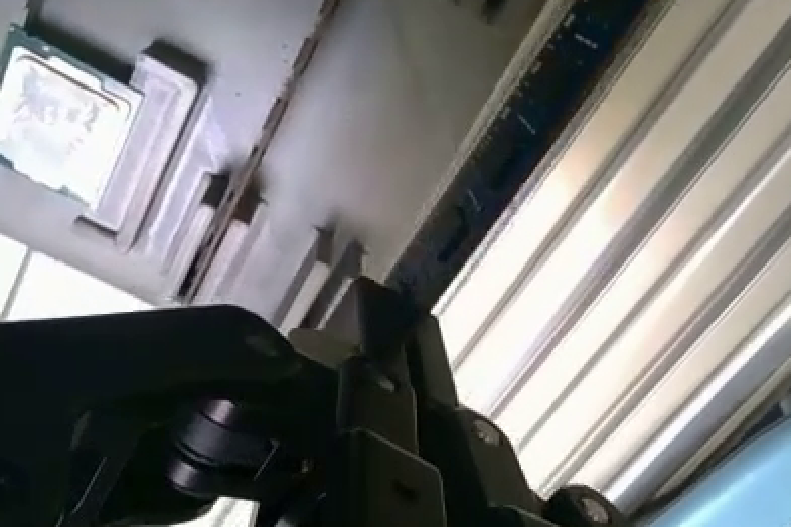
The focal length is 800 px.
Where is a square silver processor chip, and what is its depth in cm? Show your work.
Location: (57, 117)
Edges: (28, 176), (80, 63)
Span in the image = sqrt((80 - 28)^2 + (176 - 63)^2) = 124 px
Real span: about 3.6 cm
Depth = focal length * real span / span in the image = 800 * 3.6 / 124 = 23.2 cm
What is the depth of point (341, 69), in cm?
21.9
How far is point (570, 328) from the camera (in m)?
0.269
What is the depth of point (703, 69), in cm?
22.7
